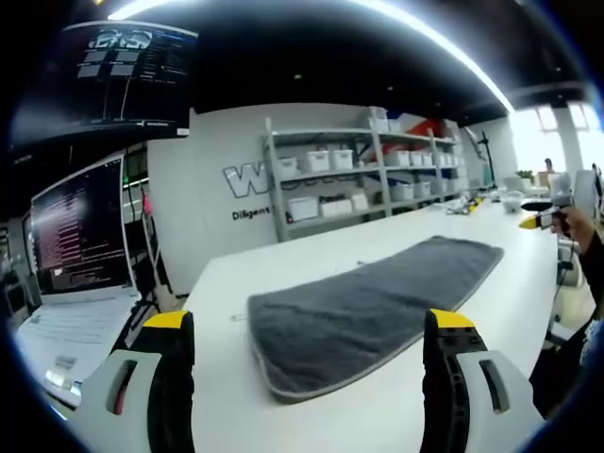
Given the dark grey towel located at column 368, row 307 and the spot at column 199, row 159, return the one closer to the camera.
Answer:
the dark grey towel located at column 368, row 307
How far away from the viewer does the white table located at column 283, row 260 sit (feet)?
Answer:
2.7 feet
Which is further off, the spot at column 192, row 275 or the spot at column 296, row 156?
Answer:
the spot at column 296, row 156
Give the depth of the spot at column 299, row 118 relative to the camera. (in feet)
Answer:
9.5 feet
distance camera the spot at column 282, row 250
(in feet)
Answer:
3.2 feet
Depth to the spot at column 259, row 170, please. (in feet)
Answer:
9.0 feet
